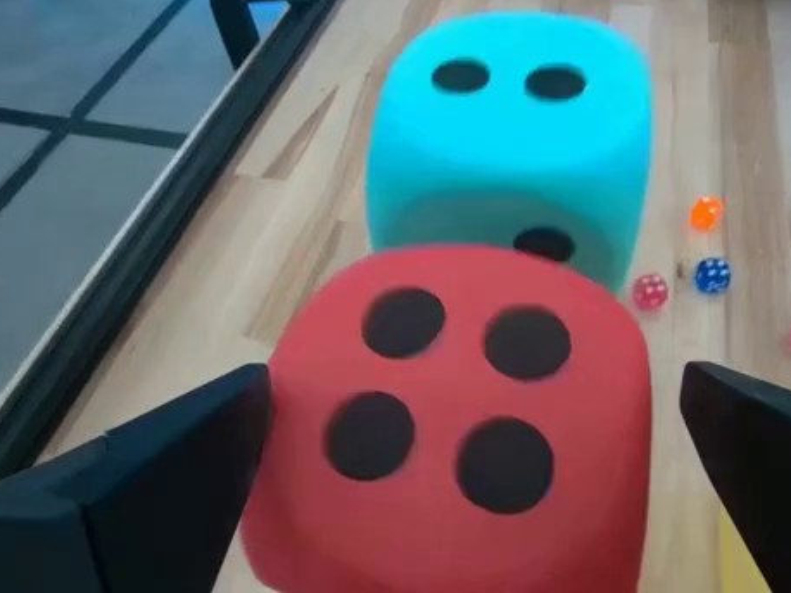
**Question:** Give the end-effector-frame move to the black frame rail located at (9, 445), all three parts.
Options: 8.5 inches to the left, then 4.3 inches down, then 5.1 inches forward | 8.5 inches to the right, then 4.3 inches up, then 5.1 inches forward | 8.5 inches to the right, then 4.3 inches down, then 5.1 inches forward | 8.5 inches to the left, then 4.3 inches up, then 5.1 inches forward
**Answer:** 8.5 inches to the left, then 4.3 inches down, then 5.1 inches forward

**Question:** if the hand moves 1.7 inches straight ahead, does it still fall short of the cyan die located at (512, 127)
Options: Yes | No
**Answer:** Yes

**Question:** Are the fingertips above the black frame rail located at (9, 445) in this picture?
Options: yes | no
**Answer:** yes

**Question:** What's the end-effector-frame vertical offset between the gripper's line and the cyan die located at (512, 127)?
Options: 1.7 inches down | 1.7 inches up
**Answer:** 1.7 inches up

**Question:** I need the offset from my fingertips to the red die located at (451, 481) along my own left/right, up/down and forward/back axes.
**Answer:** 0.3 inches to the left, then 0.4 inches down, then 0.6 inches back.

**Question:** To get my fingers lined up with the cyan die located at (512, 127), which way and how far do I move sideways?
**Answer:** 0.4 inches to the right.

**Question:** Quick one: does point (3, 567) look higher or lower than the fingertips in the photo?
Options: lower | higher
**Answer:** lower

